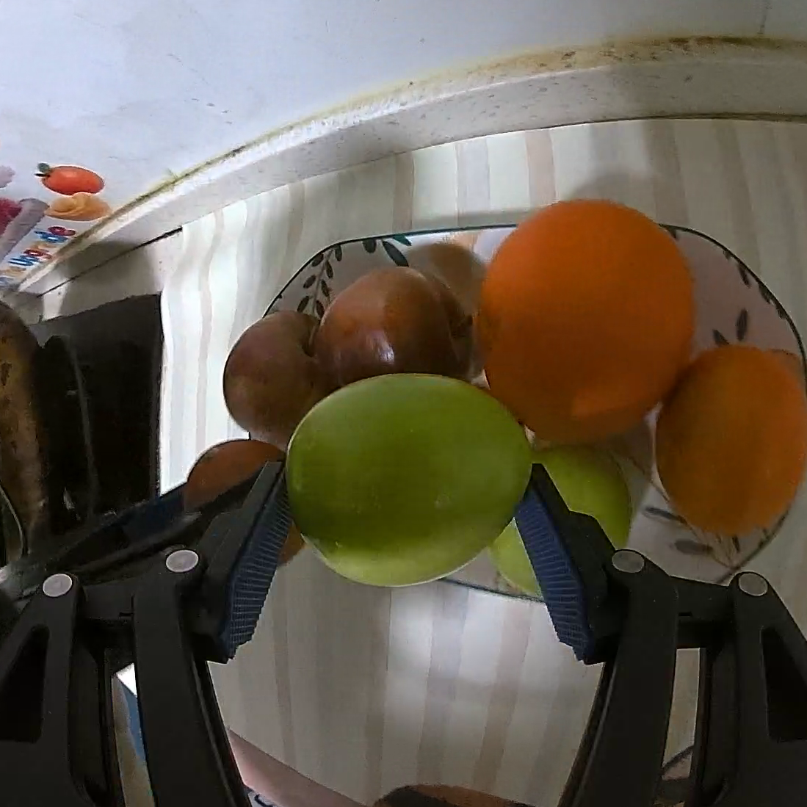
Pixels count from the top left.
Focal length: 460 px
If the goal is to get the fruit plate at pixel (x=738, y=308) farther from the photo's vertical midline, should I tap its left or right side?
Left.
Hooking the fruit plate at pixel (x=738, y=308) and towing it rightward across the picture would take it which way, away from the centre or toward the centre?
Away from the centre.
